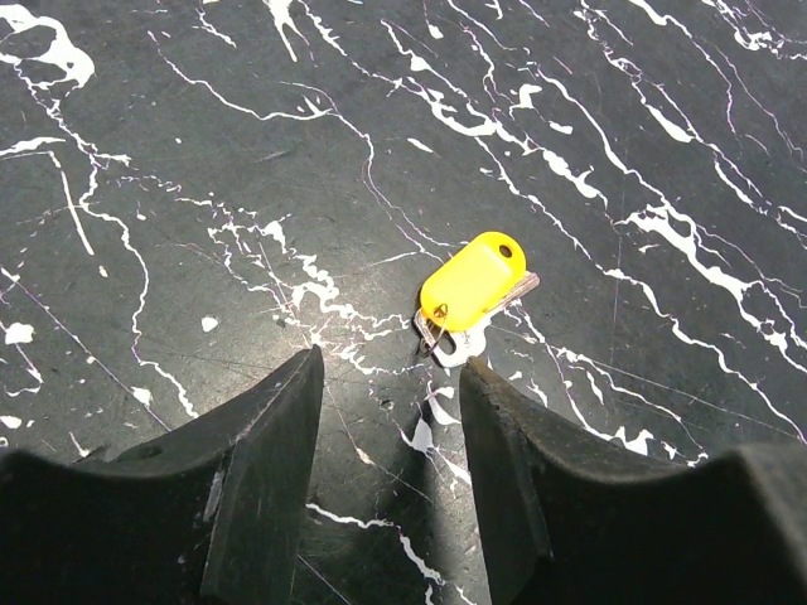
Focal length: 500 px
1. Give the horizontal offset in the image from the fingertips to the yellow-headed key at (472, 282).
2.8 cm to the right
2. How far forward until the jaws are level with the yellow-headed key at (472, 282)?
3.3 cm
